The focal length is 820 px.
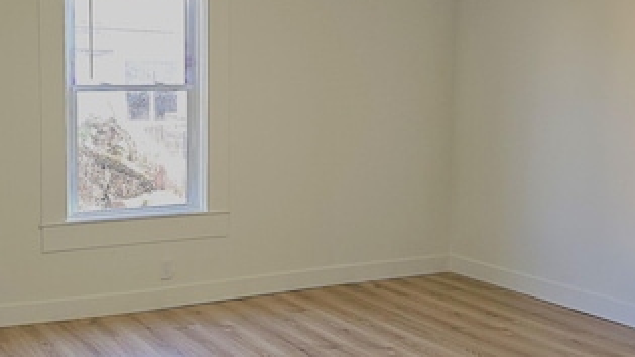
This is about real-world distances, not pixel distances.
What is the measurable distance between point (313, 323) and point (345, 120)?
56.6 inches

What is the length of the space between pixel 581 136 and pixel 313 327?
75.2 inches

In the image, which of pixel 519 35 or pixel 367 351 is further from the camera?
pixel 519 35

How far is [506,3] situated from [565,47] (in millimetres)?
552

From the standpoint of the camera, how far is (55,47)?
4279mm

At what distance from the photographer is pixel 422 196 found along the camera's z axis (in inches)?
229

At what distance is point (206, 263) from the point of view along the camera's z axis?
4944 mm

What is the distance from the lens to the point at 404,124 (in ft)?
18.6

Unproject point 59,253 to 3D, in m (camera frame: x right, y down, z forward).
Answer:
(-1.42, 0.42, 4.42)

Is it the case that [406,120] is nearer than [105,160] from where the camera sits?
No

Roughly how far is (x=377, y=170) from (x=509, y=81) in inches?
39.0

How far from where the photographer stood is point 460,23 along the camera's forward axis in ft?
18.9

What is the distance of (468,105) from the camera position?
5747 millimetres

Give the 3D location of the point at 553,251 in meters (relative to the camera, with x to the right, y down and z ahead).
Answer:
(1.39, 0.43, 5.21)

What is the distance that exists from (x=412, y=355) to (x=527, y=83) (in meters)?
2.03

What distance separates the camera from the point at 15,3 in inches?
163

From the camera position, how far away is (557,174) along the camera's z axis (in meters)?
5.15

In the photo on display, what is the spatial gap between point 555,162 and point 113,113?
8.63 ft

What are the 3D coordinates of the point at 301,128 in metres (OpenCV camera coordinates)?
(-0.11, -0.32, 5.22)

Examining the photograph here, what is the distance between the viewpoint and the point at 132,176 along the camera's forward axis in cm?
473

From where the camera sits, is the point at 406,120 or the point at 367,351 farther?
the point at 406,120
